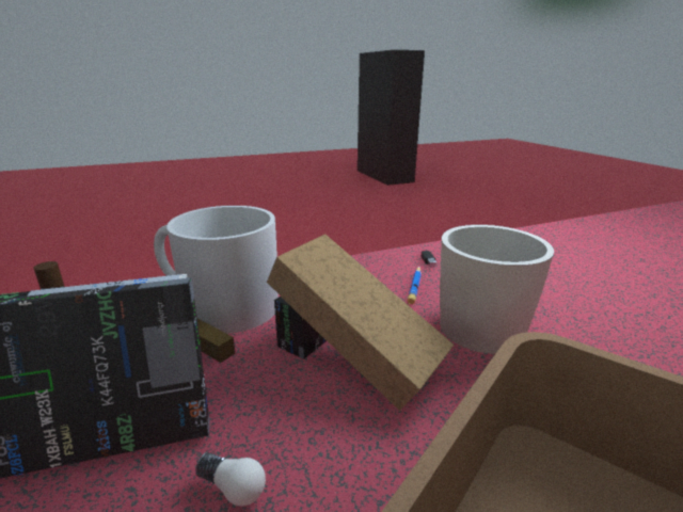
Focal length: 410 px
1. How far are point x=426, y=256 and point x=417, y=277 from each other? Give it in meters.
0.06
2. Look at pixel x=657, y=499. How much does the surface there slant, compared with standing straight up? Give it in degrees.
90
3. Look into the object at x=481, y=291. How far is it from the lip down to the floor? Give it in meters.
0.09
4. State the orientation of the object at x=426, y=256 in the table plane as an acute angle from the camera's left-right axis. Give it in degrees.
85
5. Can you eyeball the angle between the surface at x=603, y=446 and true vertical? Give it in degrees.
0
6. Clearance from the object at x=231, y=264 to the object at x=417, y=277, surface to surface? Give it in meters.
0.14
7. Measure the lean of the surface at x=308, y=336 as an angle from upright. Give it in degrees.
0
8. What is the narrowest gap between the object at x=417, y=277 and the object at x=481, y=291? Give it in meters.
0.03
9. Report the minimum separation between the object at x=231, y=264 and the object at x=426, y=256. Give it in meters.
0.20
